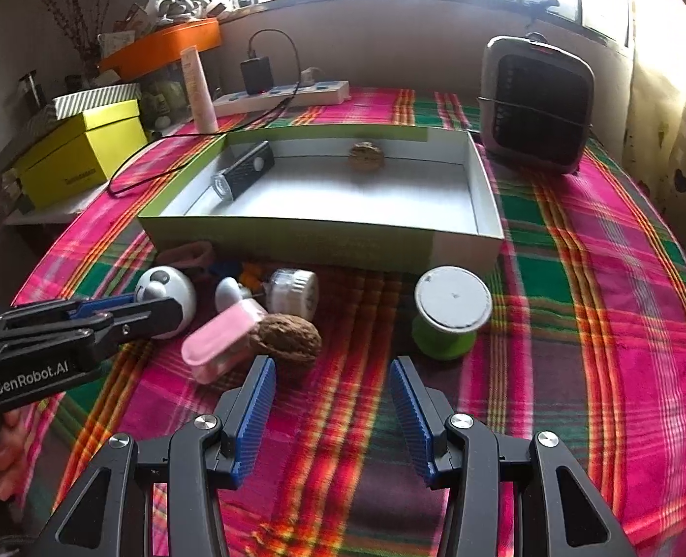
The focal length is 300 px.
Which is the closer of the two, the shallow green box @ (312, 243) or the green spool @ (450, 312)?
green spool
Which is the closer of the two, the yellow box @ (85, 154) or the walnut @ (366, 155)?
walnut
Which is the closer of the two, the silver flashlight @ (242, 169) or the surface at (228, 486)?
surface at (228, 486)
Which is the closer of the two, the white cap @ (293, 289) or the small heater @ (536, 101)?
white cap
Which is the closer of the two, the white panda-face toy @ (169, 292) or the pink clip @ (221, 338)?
pink clip
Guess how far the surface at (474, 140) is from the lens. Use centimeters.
29.5
